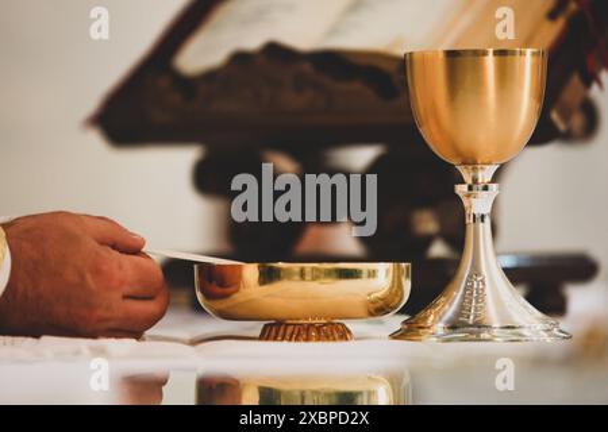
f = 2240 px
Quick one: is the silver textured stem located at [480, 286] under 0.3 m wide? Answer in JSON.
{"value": true}
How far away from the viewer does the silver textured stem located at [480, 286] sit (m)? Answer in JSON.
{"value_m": 1.594}
